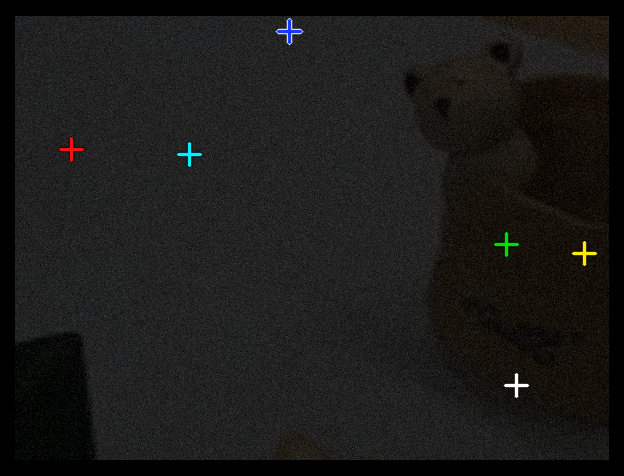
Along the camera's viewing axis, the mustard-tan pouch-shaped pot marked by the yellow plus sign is 23.6 cm out.
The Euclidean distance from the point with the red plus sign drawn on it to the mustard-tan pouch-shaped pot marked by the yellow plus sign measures 25.9 cm.
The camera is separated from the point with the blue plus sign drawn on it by 49.3 cm.
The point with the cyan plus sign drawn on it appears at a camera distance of 41.8 cm.
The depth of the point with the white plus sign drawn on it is 27.6 cm.
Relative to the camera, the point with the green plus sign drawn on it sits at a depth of 24.8 cm.
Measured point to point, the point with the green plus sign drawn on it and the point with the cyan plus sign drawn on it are 19.9 cm apart.
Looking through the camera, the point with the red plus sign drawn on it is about 43.1 cm away.
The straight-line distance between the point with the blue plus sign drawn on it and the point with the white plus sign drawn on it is 26.8 cm.
